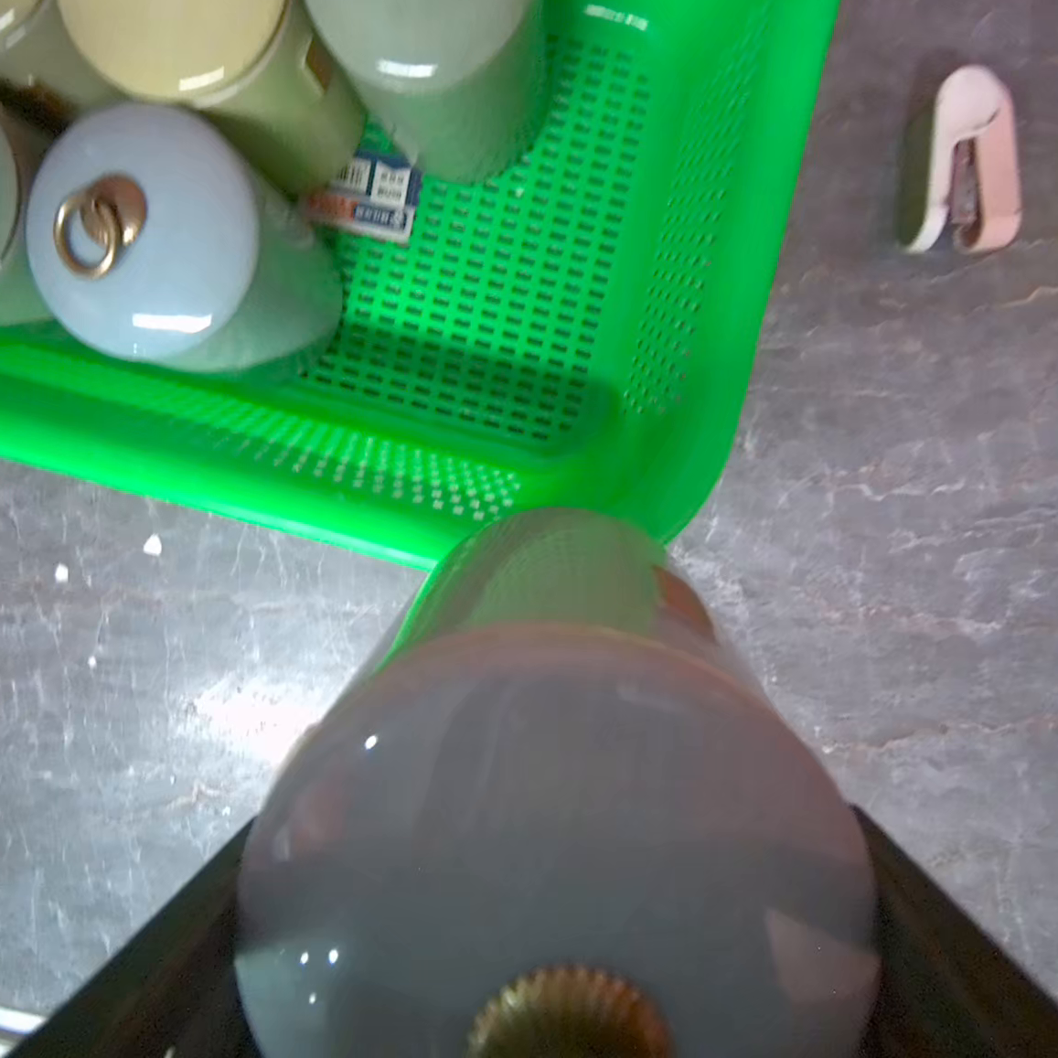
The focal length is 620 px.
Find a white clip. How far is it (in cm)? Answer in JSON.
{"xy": [963, 160], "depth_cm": 26.3}
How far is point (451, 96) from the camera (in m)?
0.22
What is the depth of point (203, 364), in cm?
23.3
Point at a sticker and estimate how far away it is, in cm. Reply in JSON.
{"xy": [373, 195], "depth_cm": 29.1}
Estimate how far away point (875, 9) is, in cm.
28.1
